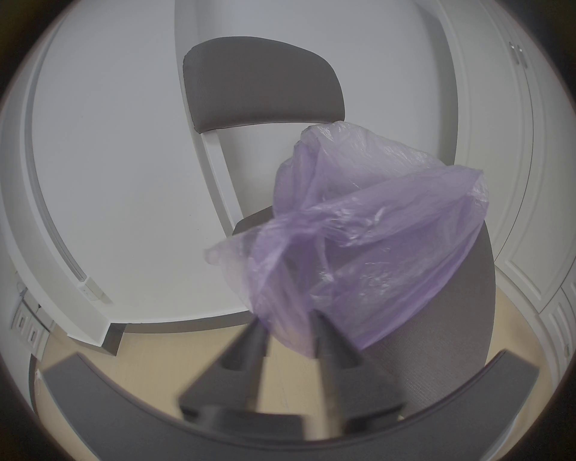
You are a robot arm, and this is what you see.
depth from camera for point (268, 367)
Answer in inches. About 15.3 inches
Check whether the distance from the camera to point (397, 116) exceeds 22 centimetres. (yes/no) Yes
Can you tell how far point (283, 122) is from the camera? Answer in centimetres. About 29.1 centimetres
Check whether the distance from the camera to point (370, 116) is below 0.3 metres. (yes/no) No
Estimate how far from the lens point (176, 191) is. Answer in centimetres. About 27.1 centimetres
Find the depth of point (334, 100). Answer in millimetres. About 324 millimetres
